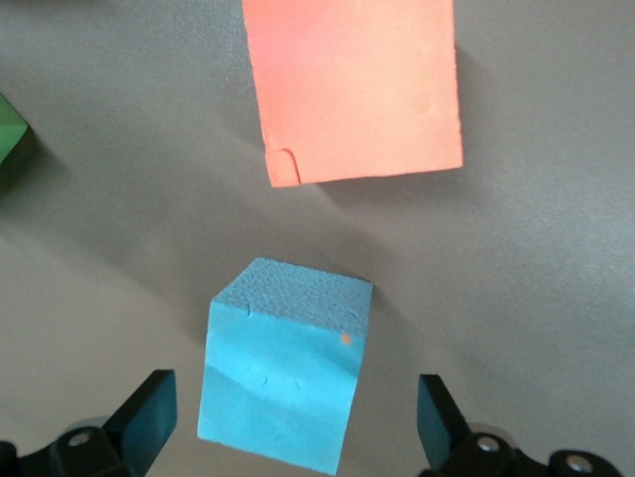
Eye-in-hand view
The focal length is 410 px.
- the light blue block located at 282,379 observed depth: 6 inches.
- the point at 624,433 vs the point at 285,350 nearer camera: The point at 285,350.
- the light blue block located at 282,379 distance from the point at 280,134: 3 inches.
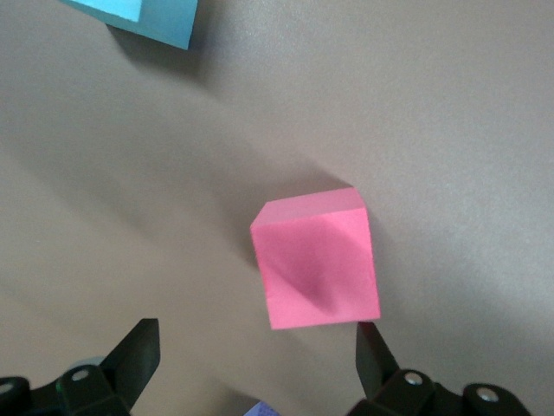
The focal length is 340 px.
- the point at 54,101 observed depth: 9 inches.
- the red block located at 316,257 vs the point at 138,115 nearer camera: The red block located at 316,257.
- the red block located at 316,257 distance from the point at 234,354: 5 inches.
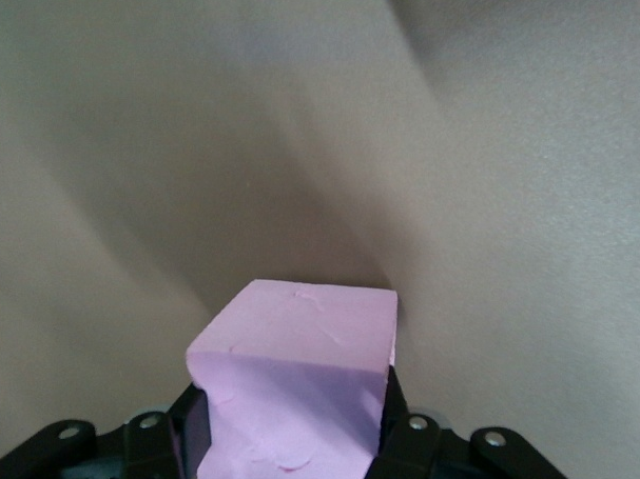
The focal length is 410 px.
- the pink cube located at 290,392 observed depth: 5 inches.
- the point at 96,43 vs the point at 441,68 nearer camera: The point at 441,68.
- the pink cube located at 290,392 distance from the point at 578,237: 5 inches.
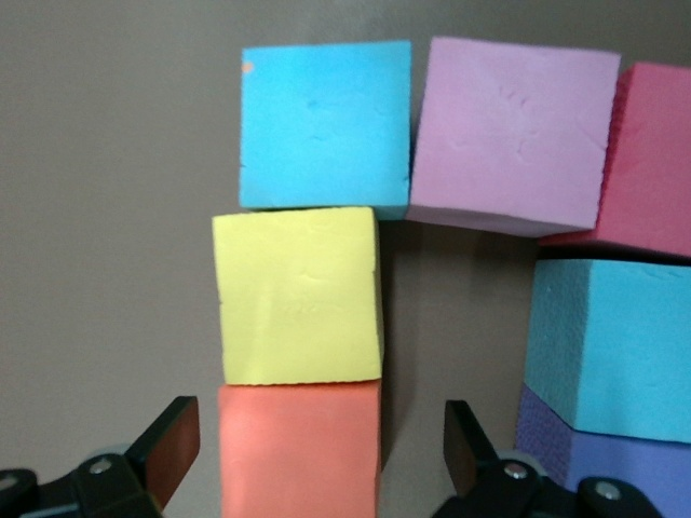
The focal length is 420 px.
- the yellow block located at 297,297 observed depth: 6 inches.
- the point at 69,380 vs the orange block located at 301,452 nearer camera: The orange block located at 301,452.
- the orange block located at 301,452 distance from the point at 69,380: 6 inches.
